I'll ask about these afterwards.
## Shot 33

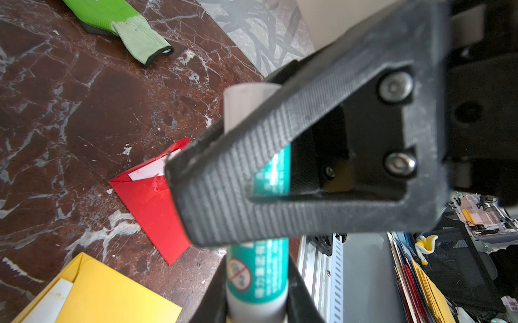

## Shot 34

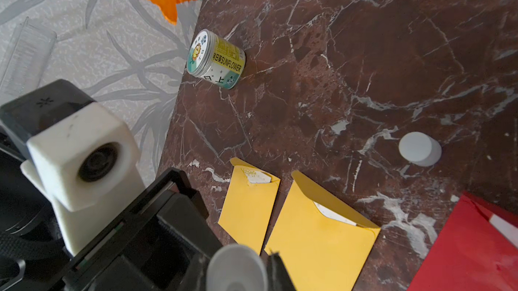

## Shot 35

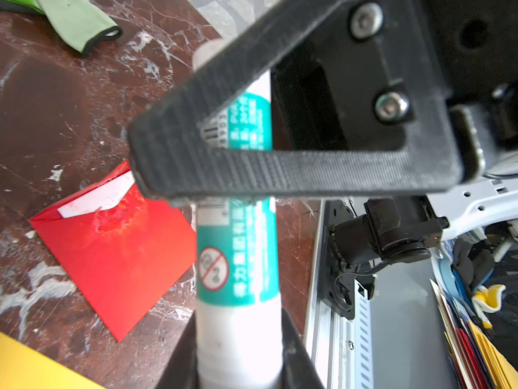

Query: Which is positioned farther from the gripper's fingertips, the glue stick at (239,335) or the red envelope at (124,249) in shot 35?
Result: the red envelope
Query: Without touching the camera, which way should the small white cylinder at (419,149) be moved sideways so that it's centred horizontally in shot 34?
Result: left
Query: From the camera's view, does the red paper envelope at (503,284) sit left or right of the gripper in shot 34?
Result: right
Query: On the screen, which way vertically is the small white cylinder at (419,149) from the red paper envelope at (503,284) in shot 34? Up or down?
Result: up
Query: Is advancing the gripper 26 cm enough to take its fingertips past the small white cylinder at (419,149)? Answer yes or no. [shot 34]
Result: yes
